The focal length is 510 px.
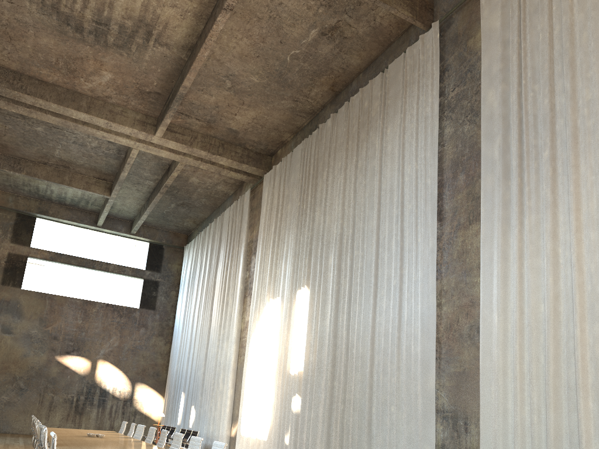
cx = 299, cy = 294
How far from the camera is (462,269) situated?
7.96m

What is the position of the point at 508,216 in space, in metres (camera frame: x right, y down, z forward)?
(2.93, -1.09, 7.21)

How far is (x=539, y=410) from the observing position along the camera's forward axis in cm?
618

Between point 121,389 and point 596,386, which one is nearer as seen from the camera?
point 596,386

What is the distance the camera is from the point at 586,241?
19.9ft

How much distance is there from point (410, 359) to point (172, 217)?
16.0 metres

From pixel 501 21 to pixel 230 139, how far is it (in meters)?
9.10

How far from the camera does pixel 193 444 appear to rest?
7.25 metres

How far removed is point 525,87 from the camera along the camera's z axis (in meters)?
7.28

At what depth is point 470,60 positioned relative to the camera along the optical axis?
872 centimetres

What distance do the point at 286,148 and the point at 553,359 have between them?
1103 centimetres

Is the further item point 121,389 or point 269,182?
point 121,389

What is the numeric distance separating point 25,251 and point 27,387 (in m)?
5.51

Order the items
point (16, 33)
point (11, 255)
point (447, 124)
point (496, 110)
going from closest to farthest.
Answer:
1. point (496, 110)
2. point (447, 124)
3. point (16, 33)
4. point (11, 255)

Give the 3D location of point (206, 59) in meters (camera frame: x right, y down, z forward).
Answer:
(-2.18, -5.48, 12.02)

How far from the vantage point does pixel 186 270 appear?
2246cm

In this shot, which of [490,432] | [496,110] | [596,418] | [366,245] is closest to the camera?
[596,418]

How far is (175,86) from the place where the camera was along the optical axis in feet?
42.2

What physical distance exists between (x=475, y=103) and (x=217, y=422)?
11.4 meters

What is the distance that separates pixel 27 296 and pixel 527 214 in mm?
19795

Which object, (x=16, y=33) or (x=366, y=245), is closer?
(x=366, y=245)

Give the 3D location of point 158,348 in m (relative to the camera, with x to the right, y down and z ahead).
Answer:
(-6.27, 2.41, 22.89)

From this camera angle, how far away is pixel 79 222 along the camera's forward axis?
21.9 metres
